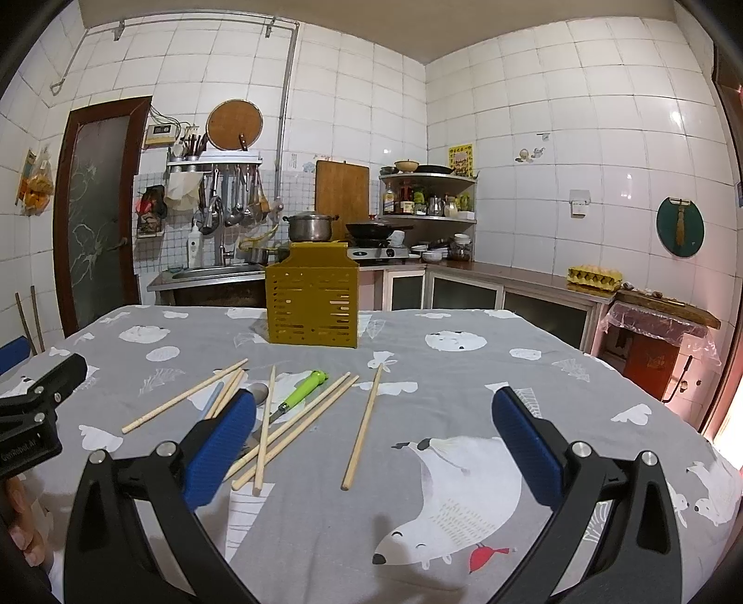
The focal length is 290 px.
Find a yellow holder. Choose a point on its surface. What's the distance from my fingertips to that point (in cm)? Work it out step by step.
Where the fingertips would meet: at (374, 383), depth ≈ 12.9 cm
Yellow holder: at (312, 302), depth ≈ 45.1 cm
Ahead = object depth − fingertip depth = 45.1 − 12.9 = 32.2 cm
Right of the fingertips ≈ -9.6 cm
Down from the fingertips ≈ -4.0 cm
Total distance = √(ahead² + right² + down²) = √(32.2² + (-9.6)² + (-4.0)²) = 33.8 cm
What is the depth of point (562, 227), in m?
1.491
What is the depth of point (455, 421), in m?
0.272
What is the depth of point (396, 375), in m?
0.372
